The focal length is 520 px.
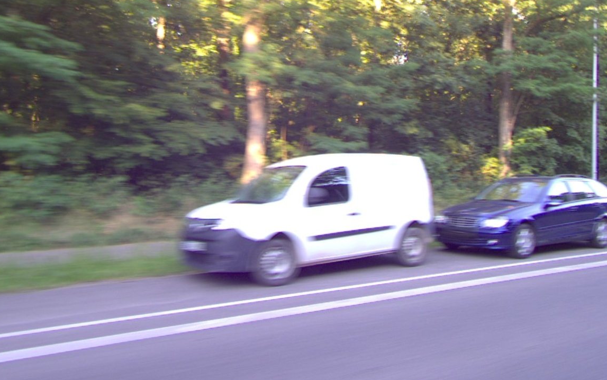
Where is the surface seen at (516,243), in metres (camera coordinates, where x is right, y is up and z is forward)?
(3.71, -0.89, 9.51)

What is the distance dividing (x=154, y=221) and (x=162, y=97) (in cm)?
382

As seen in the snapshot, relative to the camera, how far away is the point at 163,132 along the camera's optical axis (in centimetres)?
1413

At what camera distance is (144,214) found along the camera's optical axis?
12.6 metres

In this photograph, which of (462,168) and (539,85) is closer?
(539,85)

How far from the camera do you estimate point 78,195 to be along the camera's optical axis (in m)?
11.8

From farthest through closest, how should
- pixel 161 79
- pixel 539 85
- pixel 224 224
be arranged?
pixel 539 85, pixel 161 79, pixel 224 224

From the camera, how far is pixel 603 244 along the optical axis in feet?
37.0

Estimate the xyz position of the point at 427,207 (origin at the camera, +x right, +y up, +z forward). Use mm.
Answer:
(2122, -281, 9202)

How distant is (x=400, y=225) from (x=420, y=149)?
12421 mm

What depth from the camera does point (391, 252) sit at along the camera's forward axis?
865cm

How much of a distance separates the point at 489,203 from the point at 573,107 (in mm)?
17267

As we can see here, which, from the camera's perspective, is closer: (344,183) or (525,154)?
(344,183)

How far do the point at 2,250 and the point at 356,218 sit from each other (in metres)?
6.74

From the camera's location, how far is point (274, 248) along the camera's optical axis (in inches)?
283

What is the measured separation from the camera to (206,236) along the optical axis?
7.06 m

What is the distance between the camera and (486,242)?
9.53 metres

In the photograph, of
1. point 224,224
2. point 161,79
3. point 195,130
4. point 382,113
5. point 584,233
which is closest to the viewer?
point 224,224

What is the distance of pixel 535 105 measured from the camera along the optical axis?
2266 cm

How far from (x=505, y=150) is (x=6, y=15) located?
18979 mm

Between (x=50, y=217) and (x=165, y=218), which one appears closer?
(x=50, y=217)

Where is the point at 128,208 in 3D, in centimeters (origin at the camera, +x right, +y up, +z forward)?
(-397, -41, 1158)

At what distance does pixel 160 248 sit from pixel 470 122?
17403mm
